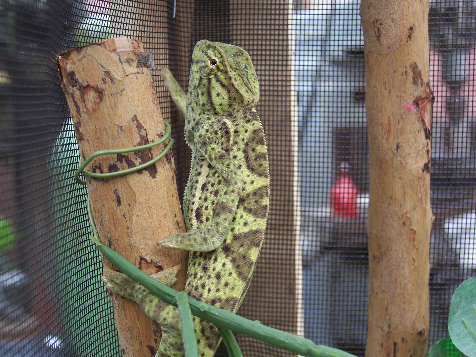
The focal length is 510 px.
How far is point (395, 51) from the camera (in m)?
0.32
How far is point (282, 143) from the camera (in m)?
0.46
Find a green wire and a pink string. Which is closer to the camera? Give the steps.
Green wire: at (124, 152), depth ~ 22.9 cm
Pink string: at (421, 111), depth ~ 31.9 cm
Comparison: 22.9 < 31.9
Closer to the camera: green wire
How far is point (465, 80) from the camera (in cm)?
44.3
